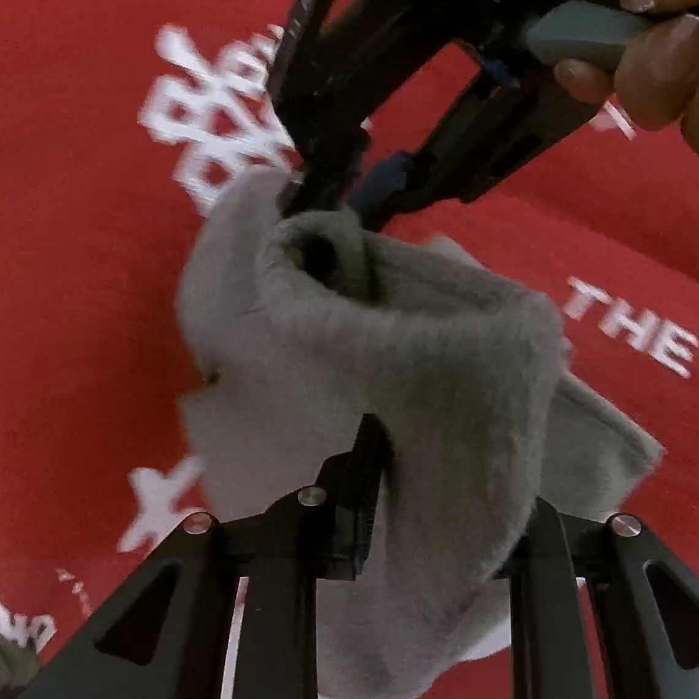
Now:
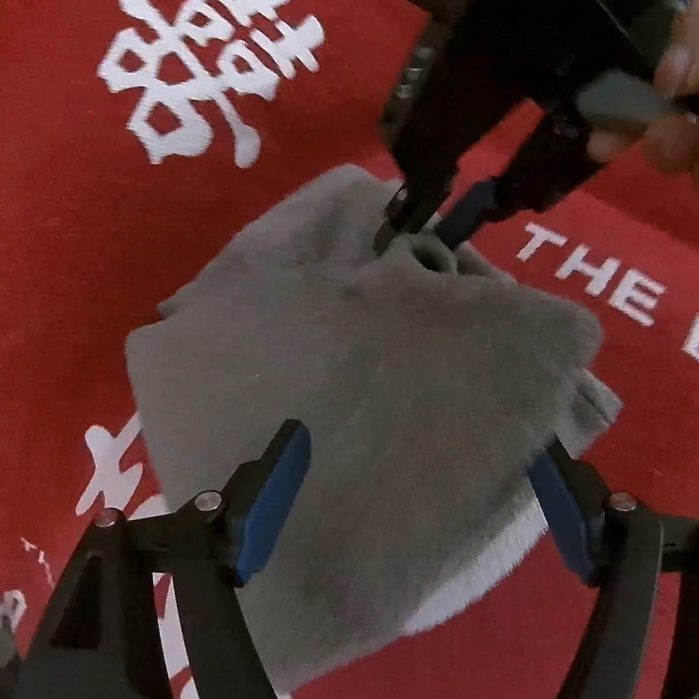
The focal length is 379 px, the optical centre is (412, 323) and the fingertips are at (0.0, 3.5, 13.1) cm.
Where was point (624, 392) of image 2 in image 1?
[668, 440]
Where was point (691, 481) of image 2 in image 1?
out of view
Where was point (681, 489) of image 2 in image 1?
out of view
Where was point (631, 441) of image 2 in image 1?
[672, 482]
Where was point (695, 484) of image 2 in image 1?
out of view
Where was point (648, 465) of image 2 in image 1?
[693, 505]
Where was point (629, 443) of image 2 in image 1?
[671, 483]
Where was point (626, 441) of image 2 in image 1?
[668, 481]
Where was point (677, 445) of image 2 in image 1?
out of view
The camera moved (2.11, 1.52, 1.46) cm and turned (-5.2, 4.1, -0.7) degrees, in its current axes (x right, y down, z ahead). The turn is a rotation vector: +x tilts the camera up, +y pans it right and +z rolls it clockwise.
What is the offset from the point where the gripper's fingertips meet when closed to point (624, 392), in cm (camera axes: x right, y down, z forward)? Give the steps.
Match in image 1: (668, 440)
Lens distortion: too large to triangulate
Estimated depth ≈ 15.9 cm
Right of the camera ≈ 10.1 cm
Down from the camera ≈ 3.3 cm
Offset = (right, down, depth) − fingertips = (10.1, 3.3, 15.9) − (0.0, 3.5, 13.1) = (10.1, -0.2, 2.8) cm
If I closed now, would that point be between the fingertips? no
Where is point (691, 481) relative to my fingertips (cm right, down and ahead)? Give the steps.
Match in image 1: out of view, so can't triangulate
Estimated depth ≈ 13.1 cm
Right of the camera ≈ 13.1 cm
Down from the camera ≈ 7.4 cm
Offset = (right, down, depth) − fingertips = (13.1, 7.4, 13.1) − (0.0, 3.5, 13.1) = (13.1, 3.9, 0.0) cm
If I closed now, would that point be between the fingertips? no
